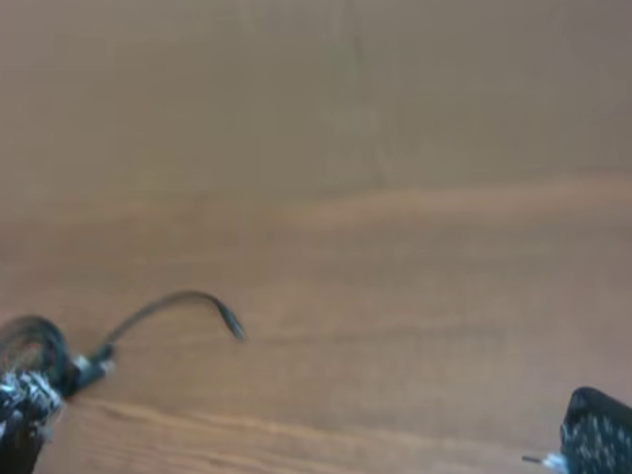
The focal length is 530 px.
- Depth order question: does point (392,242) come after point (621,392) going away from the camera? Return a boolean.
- true
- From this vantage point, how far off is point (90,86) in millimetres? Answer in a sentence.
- That's 738 millimeters.
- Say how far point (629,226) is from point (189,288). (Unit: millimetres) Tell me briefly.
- Looks like 472 millimeters.
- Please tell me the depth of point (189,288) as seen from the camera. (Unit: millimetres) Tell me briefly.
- 609 millimeters.
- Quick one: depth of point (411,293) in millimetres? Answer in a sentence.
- I'd say 516 millimeters.
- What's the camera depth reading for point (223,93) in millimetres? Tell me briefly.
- Somewhere near 687 millimeters.
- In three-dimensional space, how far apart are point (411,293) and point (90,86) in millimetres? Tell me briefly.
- approx 542 millimeters
